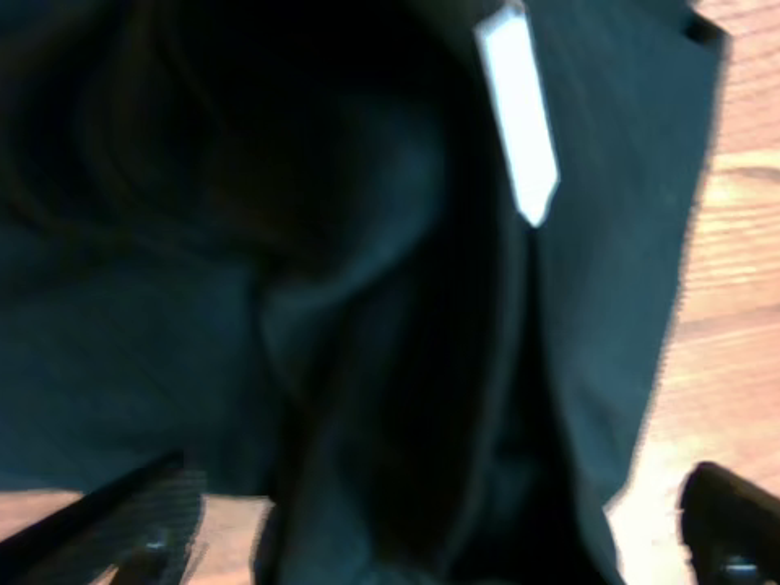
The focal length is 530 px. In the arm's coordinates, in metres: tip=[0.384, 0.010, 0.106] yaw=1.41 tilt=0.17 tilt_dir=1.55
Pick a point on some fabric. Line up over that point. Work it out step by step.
Fabric: at (124, 368)
Spot straight below the gripper: (396, 280)
Gap right in the image ~ -0.099 m
Gap up in the image ~ -0.034 m
Image right, in the arm's axes = (cos(yaw), sin(yaw)) = (cos(1.41), sin(1.41)) = (0.160, 0.987)
Image up, in the arm's axes = (-sin(yaw), cos(yaw)) = (-0.987, 0.160)
Move = gap right * image right + gap up * image up = -0.099 * (0.160, 0.987) + (-0.034) * (-0.987, 0.160) = (0.018, -0.103) m
Target = tip + move = (0.384, 0.010) + (0.018, -0.103) = (0.402, -0.093) m
Distance to move = sqrt(0.018**2 + (-0.103)**2) = 0.105 m
Lined up already (within 0.02 m)? 0.105 >= 0.02, so no
